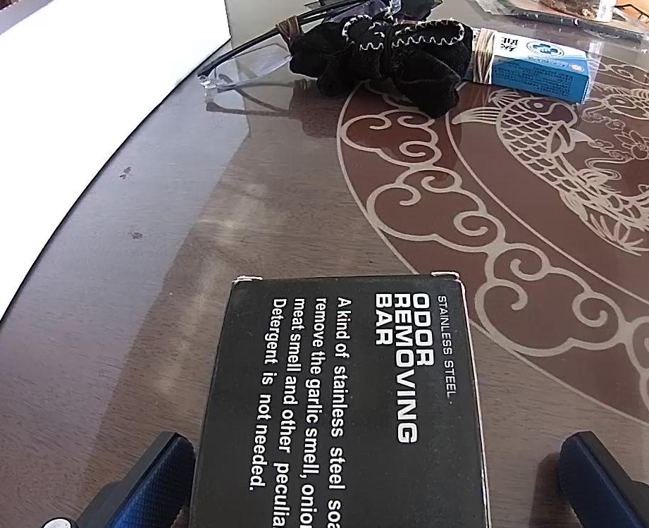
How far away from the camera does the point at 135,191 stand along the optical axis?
20.0 centimetres

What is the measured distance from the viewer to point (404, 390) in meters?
0.085

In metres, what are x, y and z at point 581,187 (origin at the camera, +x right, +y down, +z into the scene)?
(0.114, -0.038, 0.171)

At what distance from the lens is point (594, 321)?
12.6 centimetres

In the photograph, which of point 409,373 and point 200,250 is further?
point 200,250

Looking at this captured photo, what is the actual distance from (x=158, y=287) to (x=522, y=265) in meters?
0.134

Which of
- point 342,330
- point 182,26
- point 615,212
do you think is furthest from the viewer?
point 182,26

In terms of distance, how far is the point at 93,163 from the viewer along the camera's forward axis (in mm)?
210

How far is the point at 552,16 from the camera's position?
337 millimetres

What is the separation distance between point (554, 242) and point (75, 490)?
0.624ft

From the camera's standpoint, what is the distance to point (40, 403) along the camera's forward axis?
0.129 meters

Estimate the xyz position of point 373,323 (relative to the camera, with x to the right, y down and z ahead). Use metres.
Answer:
(0.011, 0.013, 0.096)

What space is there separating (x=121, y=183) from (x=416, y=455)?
19.6 cm

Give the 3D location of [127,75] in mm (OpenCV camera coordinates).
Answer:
(-117, -113, 222)

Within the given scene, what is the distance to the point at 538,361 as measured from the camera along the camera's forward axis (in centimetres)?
12.0

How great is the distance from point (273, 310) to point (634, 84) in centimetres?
32.2

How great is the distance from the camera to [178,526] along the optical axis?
0.099m

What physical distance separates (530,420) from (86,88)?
0.243 m

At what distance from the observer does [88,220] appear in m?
0.191

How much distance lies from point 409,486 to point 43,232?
0.195 metres

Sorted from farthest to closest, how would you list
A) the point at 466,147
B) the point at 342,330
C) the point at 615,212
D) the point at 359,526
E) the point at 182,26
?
the point at 182,26, the point at 466,147, the point at 615,212, the point at 342,330, the point at 359,526

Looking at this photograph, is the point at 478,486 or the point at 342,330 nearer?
the point at 478,486

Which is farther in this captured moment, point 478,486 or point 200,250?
point 200,250
